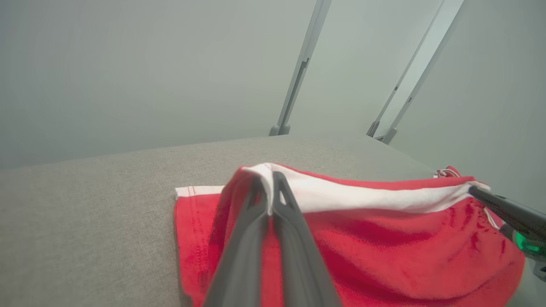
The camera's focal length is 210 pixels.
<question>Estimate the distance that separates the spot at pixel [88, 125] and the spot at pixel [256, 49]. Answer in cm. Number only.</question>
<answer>45.8</answer>
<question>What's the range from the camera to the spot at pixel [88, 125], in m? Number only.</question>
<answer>0.442</answer>
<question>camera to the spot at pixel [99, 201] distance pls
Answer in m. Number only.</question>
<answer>0.193</answer>
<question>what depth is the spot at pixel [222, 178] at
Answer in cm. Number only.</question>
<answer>27.0</answer>
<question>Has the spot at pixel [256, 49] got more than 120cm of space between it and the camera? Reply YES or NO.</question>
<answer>NO</answer>
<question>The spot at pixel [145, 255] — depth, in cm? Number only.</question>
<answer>16.2</answer>
